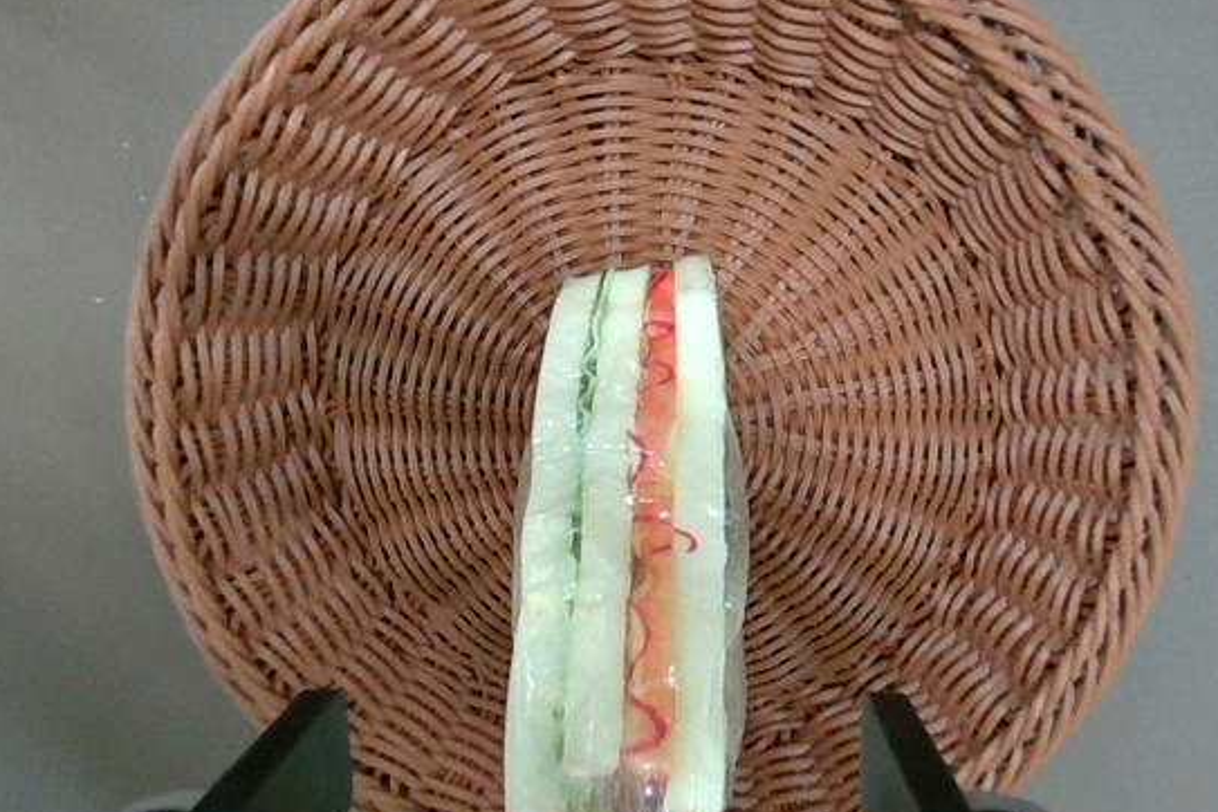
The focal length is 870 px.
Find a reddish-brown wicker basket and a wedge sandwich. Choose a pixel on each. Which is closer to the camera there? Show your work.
Reddish-brown wicker basket: at (963, 326), depth ~ 26.5 cm
Wedge sandwich: at (629, 552), depth ~ 20.2 cm
Comparison: 20.2 < 26.5
Closer to the camera: wedge sandwich
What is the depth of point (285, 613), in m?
0.27
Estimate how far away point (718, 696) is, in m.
0.19
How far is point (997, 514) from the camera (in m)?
0.27
